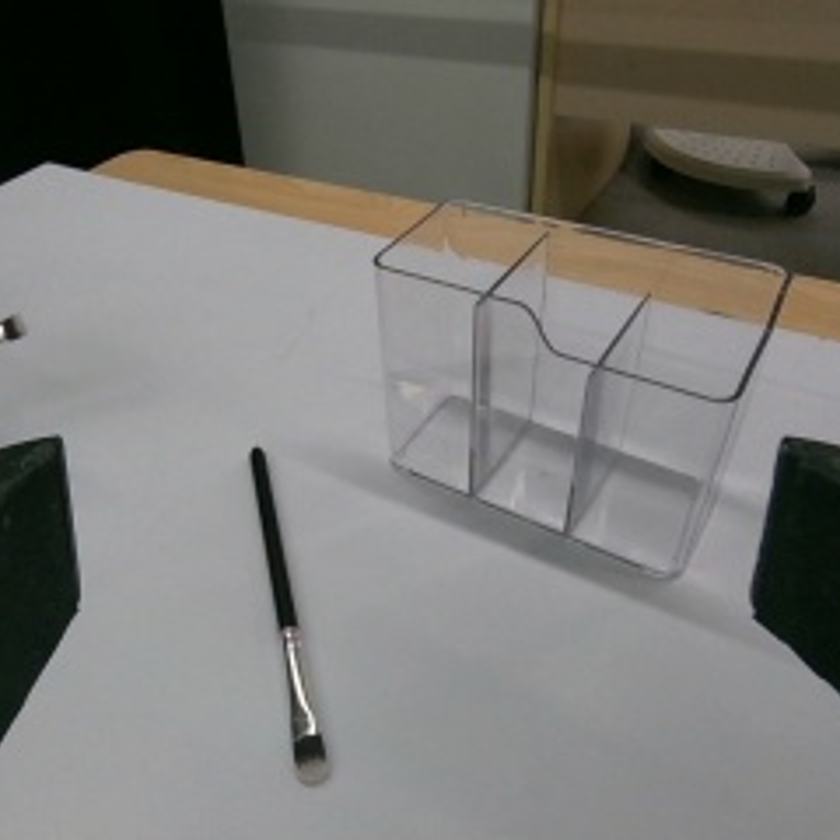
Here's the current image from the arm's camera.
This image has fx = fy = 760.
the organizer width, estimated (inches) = 4.9
